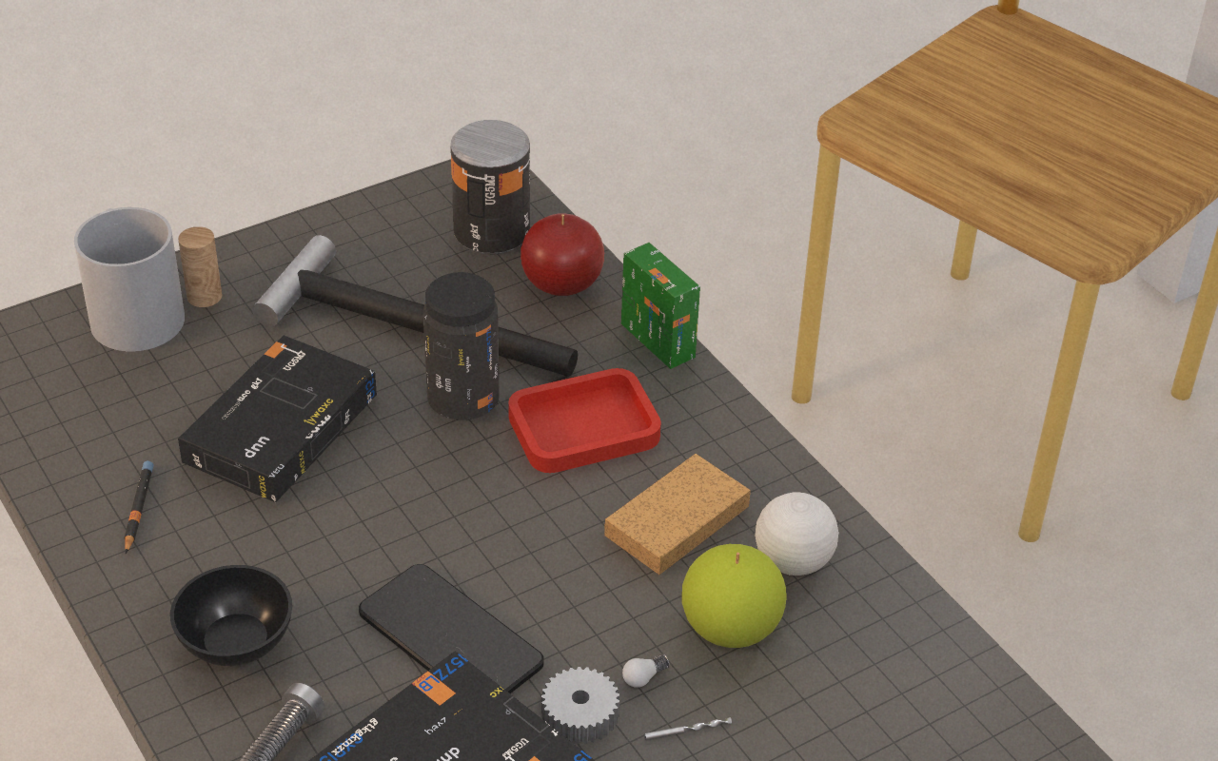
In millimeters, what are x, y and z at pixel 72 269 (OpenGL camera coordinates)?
(-794, 164, -2992)

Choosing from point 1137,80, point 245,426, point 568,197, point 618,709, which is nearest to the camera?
point 618,709

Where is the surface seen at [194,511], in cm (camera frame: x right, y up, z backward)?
(-34.3, -10.8, -167.5)

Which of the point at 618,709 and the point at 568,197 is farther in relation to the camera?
the point at 568,197

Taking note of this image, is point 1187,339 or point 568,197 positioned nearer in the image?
point 1187,339

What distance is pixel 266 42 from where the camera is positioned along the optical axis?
3460mm

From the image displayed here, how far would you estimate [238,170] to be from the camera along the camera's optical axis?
10.448ft

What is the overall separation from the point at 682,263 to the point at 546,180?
29.1 cm

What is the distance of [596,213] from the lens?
3.124m

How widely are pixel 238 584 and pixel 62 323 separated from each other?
0.395 metres

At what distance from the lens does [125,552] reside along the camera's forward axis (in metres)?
1.632

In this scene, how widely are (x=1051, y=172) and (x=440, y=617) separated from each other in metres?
1.179

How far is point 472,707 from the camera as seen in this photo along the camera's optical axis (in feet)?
4.776

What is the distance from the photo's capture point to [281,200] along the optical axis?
3.130 meters

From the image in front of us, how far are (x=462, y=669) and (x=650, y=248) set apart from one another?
0.489 meters

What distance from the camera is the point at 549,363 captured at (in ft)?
5.898

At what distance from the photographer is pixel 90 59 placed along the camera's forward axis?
3.408 meters
